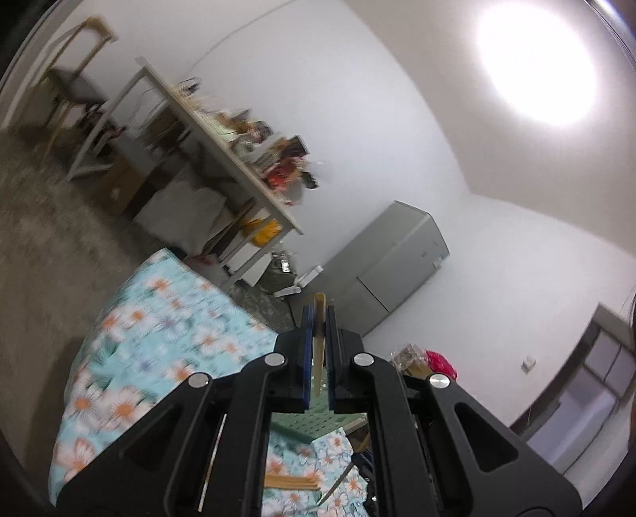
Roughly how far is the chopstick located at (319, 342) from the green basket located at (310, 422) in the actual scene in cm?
around 36 cm

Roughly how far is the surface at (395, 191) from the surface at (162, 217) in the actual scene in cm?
around 230 cm

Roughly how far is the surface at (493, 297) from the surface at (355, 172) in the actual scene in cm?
around 183 cm

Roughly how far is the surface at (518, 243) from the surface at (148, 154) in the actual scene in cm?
around 307 cm

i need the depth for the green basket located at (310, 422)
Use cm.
around 36 cm

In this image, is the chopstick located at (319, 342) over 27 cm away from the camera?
no

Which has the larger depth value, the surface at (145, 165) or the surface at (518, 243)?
the surface at (518, 243)

